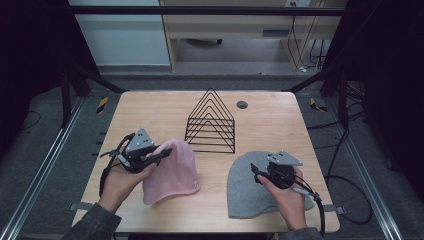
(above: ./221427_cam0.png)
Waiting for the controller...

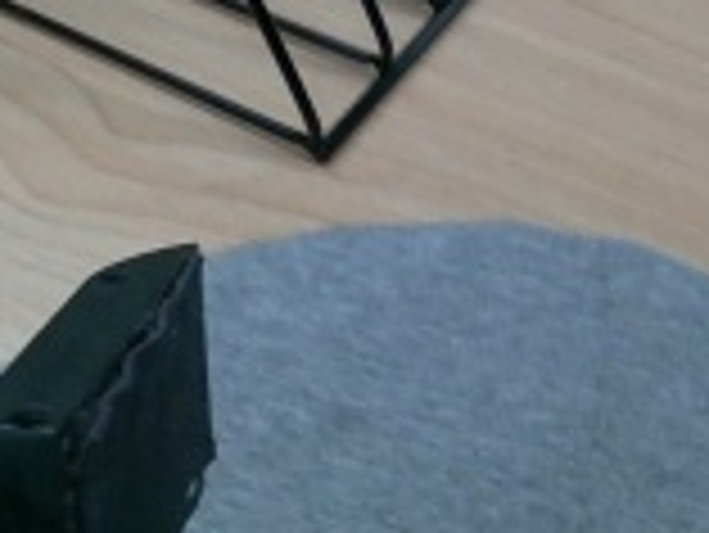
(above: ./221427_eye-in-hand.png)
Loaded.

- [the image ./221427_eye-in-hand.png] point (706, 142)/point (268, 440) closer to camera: Point (268, 440).
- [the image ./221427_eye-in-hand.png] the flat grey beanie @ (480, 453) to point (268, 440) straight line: 4 cm.
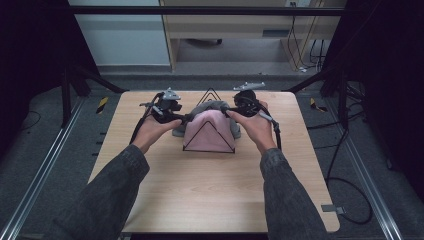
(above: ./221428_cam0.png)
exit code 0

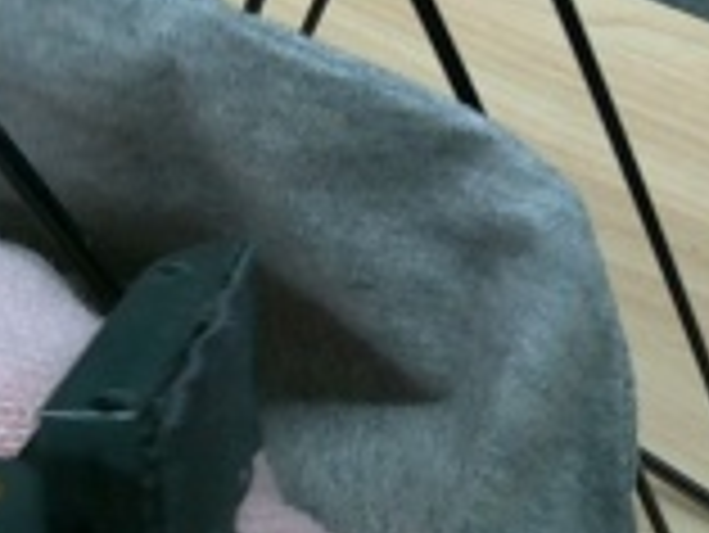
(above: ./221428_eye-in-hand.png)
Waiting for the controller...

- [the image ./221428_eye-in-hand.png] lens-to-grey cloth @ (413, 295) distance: 13 cm.
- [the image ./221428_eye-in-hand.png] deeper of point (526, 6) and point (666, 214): Point (526, 6).
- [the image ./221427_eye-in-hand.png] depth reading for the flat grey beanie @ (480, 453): 18 cm.
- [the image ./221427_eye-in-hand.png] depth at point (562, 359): 19 cm.
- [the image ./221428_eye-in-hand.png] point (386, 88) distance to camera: 12 cm.
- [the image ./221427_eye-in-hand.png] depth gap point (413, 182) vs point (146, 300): 14 cm.
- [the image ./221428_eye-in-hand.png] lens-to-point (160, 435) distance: 7 cm.
